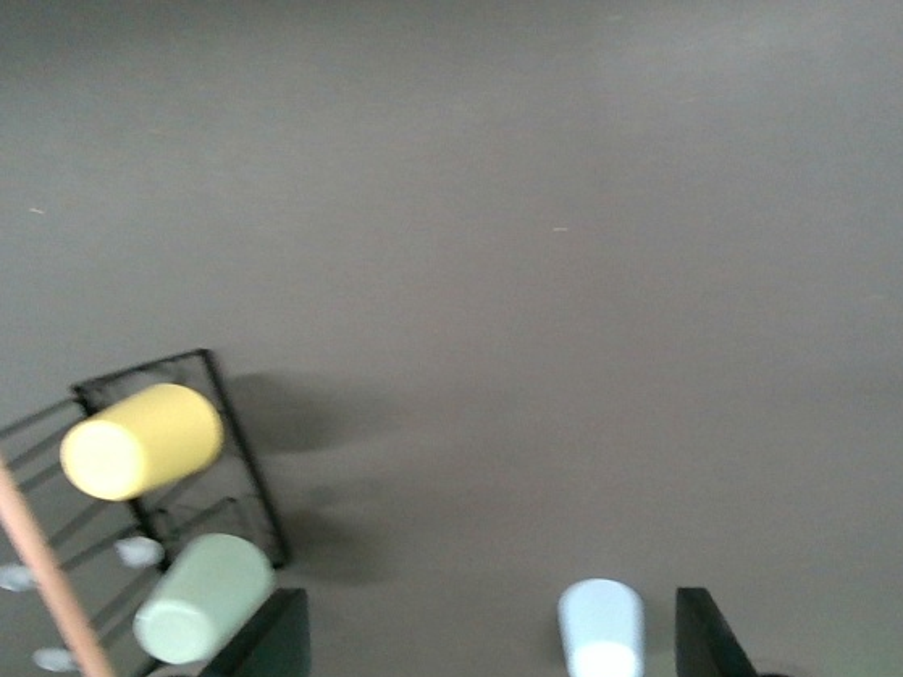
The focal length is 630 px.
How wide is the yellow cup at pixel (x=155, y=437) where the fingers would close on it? 67 mm
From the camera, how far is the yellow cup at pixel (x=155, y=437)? 444 mm
